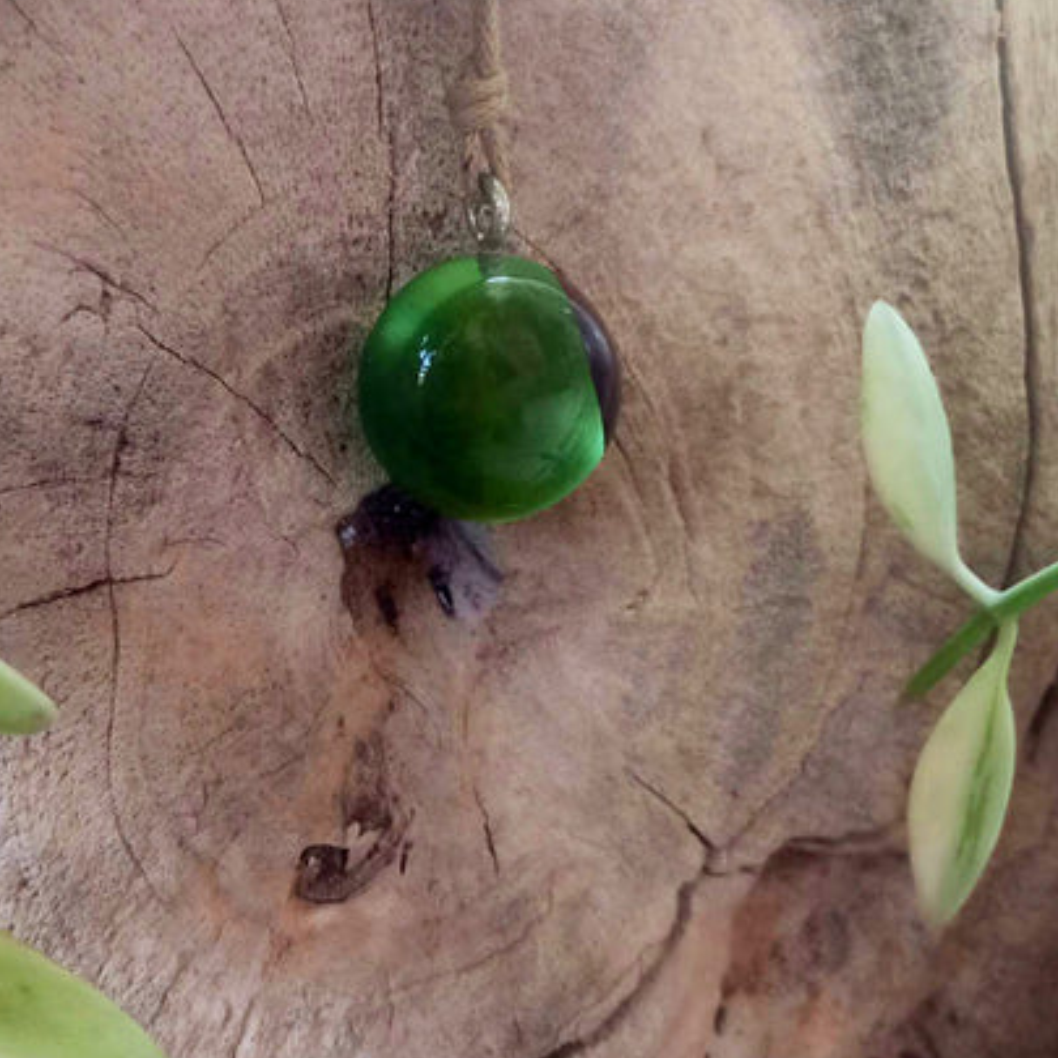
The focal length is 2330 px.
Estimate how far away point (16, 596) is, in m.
0.16
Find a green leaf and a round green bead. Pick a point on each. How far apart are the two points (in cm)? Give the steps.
Green leaf: pixel (962, 787), depth ≈ 17.1 cm
Round green bead: pixel (481, 390), depth ≈ 17.1 cm
Difference in the image plane ≈ 4.6 cm
Depth difference = 17.1 − 17.1 = 0.0 cm
Straight-line distance = √(difference in the image plane² + depth difference²) = √(4.6² + 0.0²) = 4.6 cm
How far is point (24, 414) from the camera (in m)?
0.16
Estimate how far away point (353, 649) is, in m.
0.18
